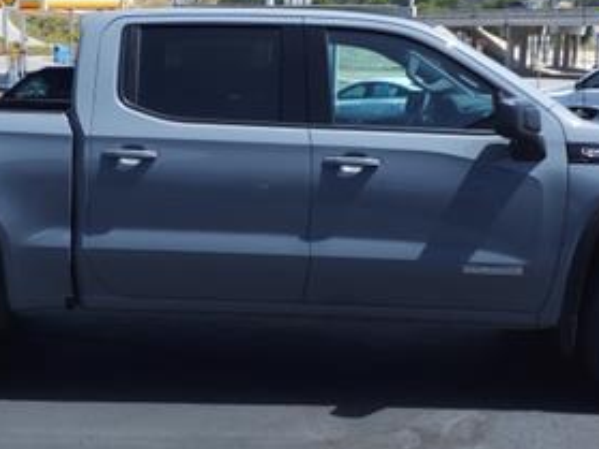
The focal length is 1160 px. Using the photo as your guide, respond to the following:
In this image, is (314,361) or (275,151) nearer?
(275,151)

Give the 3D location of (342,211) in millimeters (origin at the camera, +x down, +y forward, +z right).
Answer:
(-61, 5405, 196)

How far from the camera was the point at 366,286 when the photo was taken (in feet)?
18.0

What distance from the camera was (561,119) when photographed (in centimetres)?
551

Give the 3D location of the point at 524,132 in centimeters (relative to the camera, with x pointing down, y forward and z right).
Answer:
(-41, 526, 100)

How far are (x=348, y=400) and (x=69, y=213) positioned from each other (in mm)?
1633

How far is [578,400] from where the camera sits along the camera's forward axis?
5.86 metres

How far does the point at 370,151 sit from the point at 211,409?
1.44m

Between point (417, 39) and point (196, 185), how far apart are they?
1.26 metres

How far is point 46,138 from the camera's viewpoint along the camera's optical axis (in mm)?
5413

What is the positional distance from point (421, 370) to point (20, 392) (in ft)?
6.90

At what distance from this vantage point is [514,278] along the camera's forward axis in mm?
5475

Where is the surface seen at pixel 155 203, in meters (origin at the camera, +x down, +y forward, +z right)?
(-0.10, 5.40, -0.67)

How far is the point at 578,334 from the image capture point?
18.9 feet

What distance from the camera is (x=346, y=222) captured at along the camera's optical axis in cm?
542

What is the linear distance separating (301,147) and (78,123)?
3.48ft

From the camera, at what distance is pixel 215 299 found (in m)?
5.53

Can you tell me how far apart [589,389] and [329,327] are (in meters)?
1.66

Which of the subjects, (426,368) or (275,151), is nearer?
(275,151)

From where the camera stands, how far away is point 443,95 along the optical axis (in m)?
5.51
